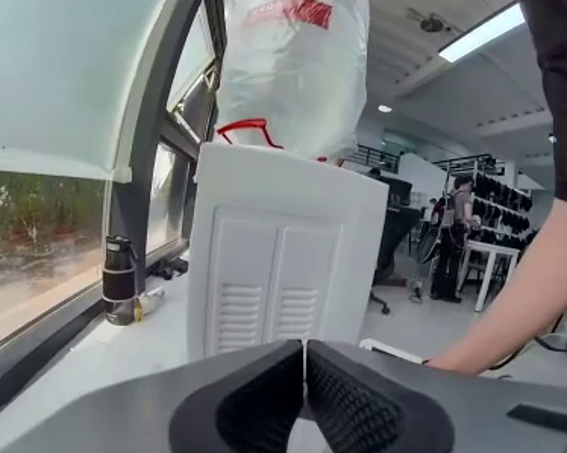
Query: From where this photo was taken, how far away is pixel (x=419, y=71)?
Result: approximately 2.3m
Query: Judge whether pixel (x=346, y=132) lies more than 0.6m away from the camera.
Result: no
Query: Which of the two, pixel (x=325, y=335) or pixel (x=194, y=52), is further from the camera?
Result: pixel (x=194, y=52)
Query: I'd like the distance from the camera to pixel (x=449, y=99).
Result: approximately 2.7m
